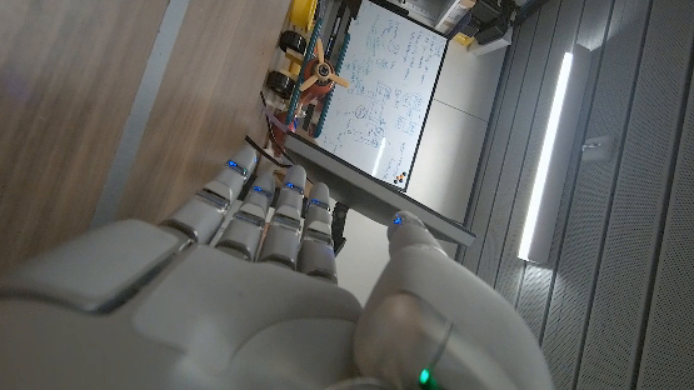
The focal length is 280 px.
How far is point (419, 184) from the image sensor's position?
7.349 ft

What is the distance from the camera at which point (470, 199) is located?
238.2 cm

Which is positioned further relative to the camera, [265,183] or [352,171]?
[352,171]

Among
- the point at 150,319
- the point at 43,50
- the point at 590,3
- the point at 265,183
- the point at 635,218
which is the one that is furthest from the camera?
the point at 590,3

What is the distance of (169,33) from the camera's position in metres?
0.157

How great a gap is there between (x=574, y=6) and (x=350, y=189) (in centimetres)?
248.3

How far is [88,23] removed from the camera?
105 mm

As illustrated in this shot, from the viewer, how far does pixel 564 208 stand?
162.4 cm

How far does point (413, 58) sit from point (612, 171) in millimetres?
1367

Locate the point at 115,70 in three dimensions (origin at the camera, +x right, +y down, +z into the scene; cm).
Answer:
(-11.1, -5.5, 12.6)

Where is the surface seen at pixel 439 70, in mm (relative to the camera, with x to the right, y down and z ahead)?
(714, -898, 2208)

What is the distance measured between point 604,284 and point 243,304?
178.0 centimetres

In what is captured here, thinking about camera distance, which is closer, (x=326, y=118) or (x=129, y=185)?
(x=129, y=185)

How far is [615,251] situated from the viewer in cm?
133.2

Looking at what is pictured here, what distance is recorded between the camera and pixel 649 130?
135.6cm

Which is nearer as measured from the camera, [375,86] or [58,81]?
[58,81]

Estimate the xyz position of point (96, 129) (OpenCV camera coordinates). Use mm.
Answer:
(-119, -29, 125)

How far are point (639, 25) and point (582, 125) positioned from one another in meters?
0.502

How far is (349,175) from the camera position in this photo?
0.459 meters

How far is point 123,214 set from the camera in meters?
0.164

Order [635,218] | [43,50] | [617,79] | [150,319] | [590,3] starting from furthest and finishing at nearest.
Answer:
1. [590,3]
2. [617,79]
3. [635,218]
4. [43,50]
5. [150,319]

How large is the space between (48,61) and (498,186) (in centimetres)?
240.6

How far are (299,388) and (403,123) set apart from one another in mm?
2150
